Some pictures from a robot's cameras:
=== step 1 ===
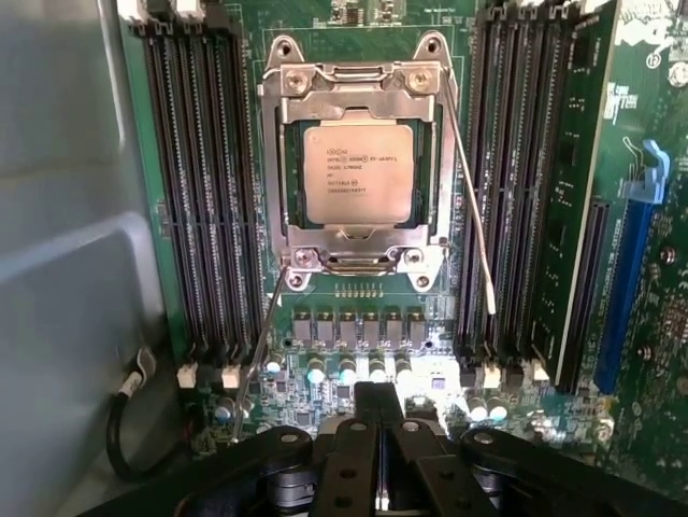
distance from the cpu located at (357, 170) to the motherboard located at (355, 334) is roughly 7 cm
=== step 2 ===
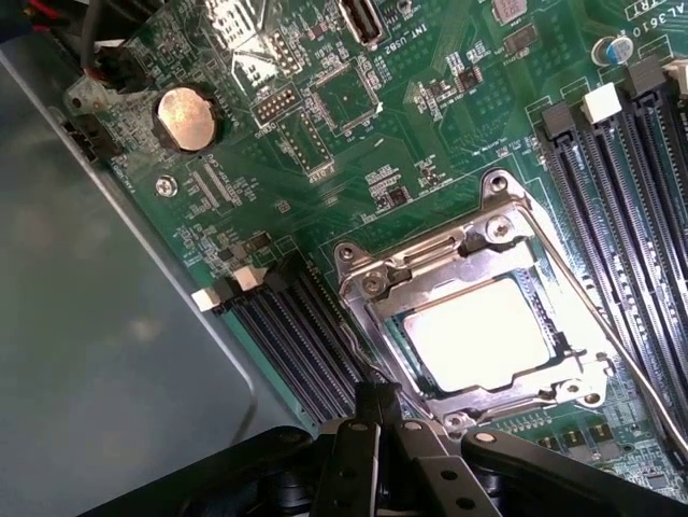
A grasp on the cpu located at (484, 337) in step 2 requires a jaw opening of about 4 cm.
